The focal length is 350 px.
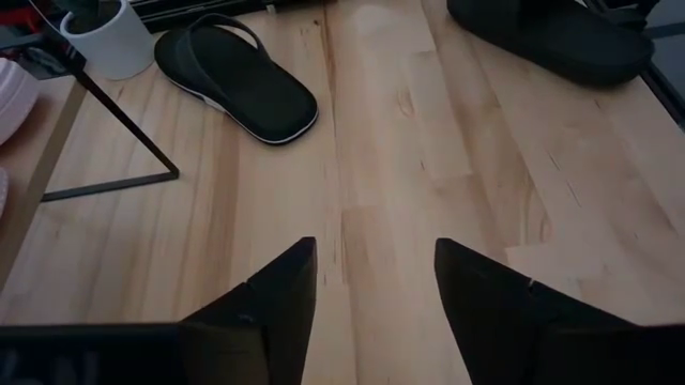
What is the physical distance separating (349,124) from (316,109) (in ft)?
0.143

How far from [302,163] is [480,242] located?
199 millimetres

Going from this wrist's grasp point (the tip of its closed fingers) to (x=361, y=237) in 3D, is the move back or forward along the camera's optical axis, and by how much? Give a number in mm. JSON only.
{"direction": "forward", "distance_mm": 218}

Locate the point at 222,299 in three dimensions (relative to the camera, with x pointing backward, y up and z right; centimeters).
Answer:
(-6.6, -2.0, -2.4)

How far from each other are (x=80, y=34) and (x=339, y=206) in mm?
436

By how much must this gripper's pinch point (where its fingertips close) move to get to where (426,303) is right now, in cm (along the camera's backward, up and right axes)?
(-17.9, -7.1, 5.8)

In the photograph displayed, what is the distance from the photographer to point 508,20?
394 millimetres

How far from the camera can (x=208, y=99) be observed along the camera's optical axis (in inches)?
17.38

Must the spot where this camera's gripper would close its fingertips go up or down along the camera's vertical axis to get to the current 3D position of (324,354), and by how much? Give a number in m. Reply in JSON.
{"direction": "down", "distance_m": 0.110}

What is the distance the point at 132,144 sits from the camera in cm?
43.9

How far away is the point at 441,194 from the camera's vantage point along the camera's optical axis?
33.8cm

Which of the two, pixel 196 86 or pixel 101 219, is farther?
pixel 196 86

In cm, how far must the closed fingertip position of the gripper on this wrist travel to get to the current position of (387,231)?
21.9

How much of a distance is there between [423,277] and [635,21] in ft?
1.307

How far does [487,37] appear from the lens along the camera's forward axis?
16.90 inches

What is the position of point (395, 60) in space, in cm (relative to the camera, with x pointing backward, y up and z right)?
(-44.3, 17.4, 6.5)

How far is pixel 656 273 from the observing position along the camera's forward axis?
0.274 metres

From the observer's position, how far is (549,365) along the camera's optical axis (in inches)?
2.21

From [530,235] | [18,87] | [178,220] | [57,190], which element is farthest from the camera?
[57,190]

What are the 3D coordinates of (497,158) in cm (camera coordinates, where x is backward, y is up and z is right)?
(-34.8, 3.7, 15.3)

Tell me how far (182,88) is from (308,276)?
0.464 m

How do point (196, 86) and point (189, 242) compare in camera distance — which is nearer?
point (189, 242)

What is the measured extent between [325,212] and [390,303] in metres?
0.108

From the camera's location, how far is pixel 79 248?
37.0 centimetres

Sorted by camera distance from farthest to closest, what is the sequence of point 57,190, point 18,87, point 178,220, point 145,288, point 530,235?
point 57,190 > point 178,220 > point 145,288 > point 530,235 > point 18,87

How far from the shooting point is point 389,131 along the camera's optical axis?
0.387 meters

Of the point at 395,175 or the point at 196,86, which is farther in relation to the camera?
the point at 196,86
